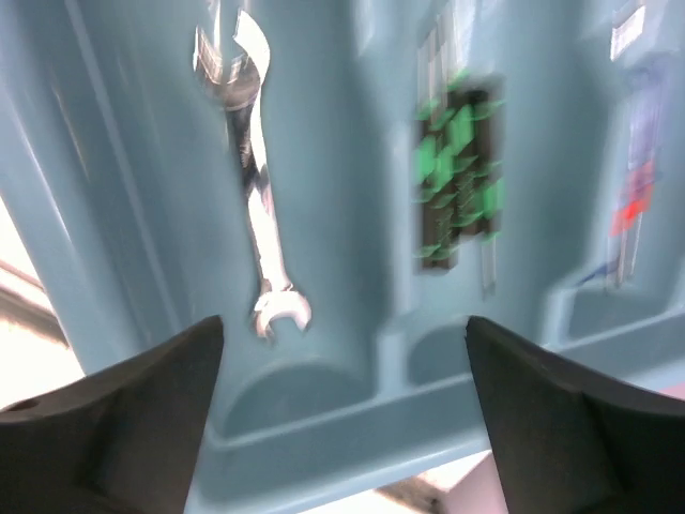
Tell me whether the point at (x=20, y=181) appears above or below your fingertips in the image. above
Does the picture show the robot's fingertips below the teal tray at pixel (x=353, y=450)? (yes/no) no
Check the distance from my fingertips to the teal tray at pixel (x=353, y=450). 5.1 inches
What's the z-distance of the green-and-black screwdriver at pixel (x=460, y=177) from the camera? 10.2 inches
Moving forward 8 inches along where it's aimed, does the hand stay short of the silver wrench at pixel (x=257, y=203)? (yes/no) no
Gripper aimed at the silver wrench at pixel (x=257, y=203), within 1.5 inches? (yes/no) no
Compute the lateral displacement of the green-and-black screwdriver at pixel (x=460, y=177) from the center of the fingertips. 2.9 inches right
